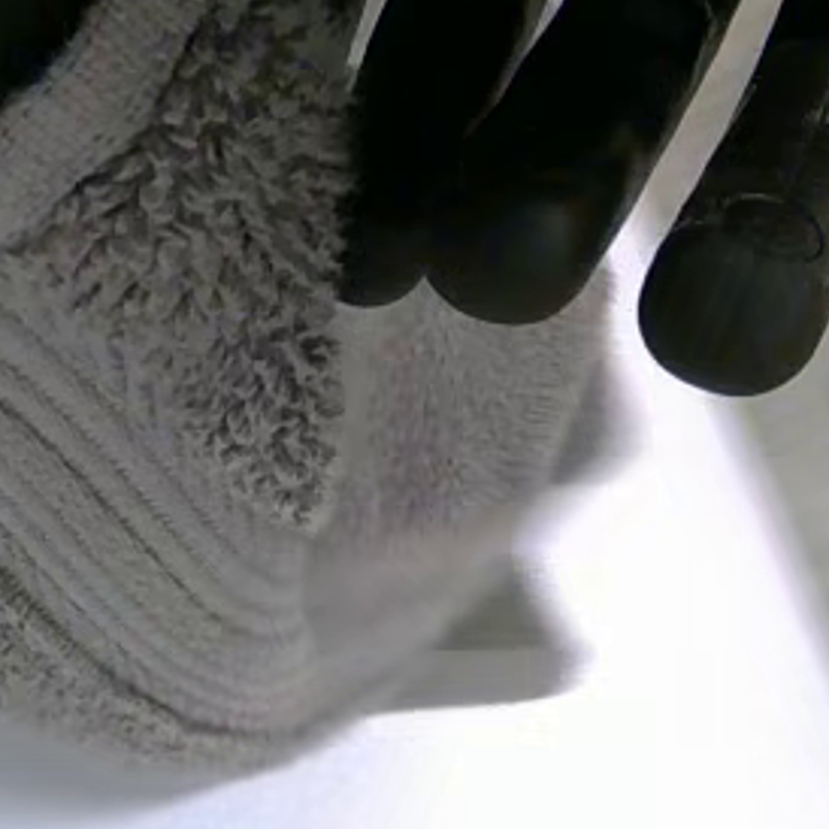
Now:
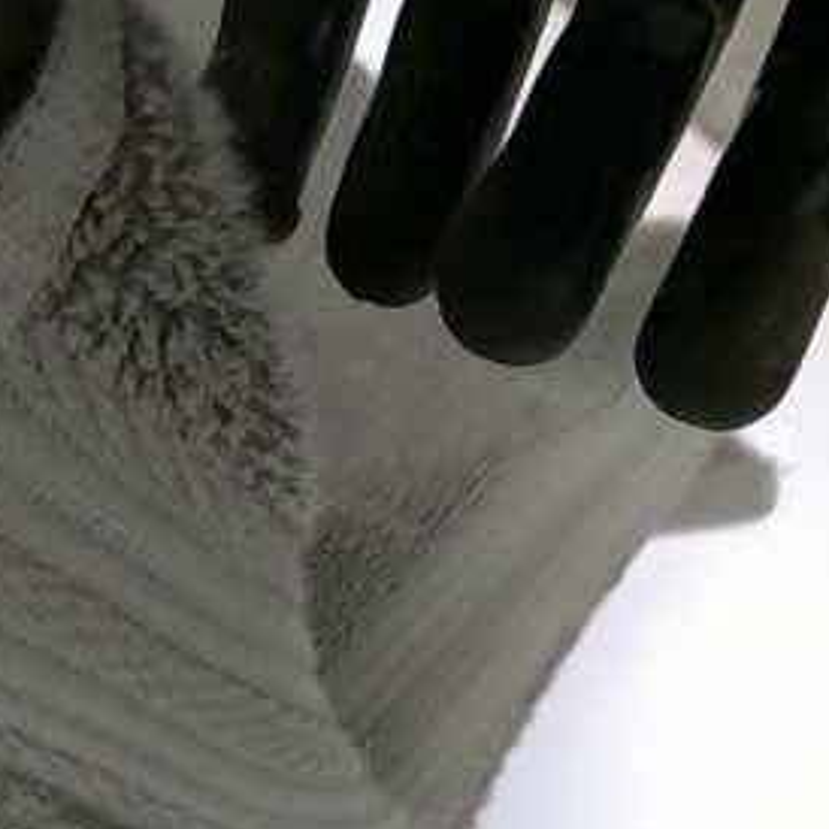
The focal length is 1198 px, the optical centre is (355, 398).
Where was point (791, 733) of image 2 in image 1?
out of view
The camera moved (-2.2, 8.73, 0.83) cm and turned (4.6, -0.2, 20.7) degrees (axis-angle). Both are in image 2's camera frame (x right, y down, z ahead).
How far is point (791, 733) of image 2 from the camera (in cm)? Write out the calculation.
Same point in image 1: out of view, so can't triangulate
Depth ~ 35.3 cm
